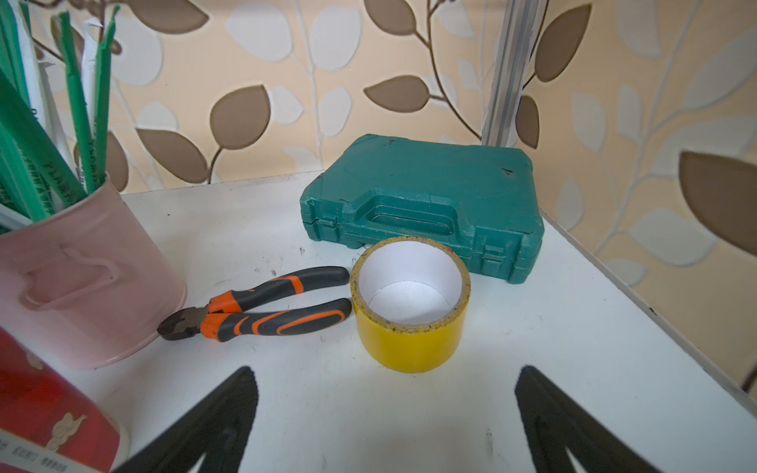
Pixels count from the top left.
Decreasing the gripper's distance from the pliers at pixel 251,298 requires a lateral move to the left.
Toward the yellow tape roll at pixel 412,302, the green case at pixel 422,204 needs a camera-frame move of 1.4cm to the left, 8.5cm down and 3.4cm back.
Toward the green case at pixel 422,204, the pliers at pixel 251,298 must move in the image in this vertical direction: up.
